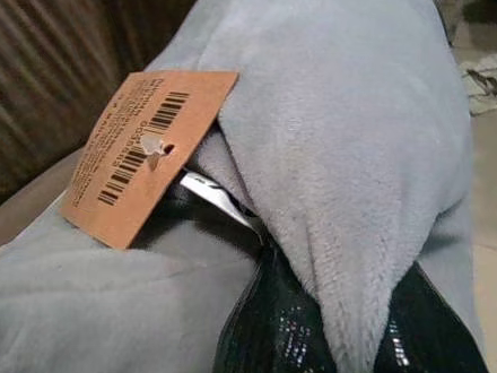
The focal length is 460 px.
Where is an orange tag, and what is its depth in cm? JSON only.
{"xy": [158, 115], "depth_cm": 12.0}
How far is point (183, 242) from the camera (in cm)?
10.2
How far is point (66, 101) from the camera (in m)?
0.703
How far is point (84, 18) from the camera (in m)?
0.699
